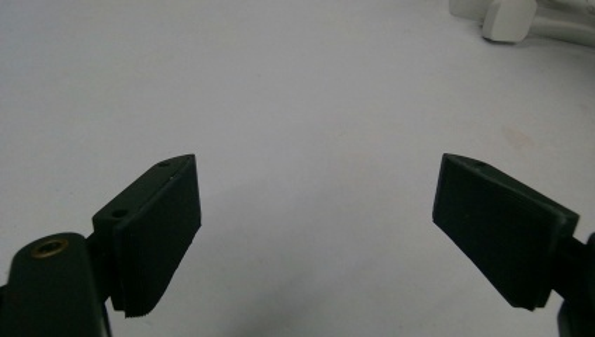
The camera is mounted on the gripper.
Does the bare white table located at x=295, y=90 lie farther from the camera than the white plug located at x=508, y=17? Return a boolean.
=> false
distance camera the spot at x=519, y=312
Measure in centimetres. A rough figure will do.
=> 14 centimetres
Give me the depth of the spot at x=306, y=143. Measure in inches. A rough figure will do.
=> 7 inches
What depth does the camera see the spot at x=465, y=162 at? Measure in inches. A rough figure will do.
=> 4 inches
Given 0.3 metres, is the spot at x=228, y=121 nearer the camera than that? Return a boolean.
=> true
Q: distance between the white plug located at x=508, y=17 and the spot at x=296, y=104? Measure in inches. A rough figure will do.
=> 9 inches
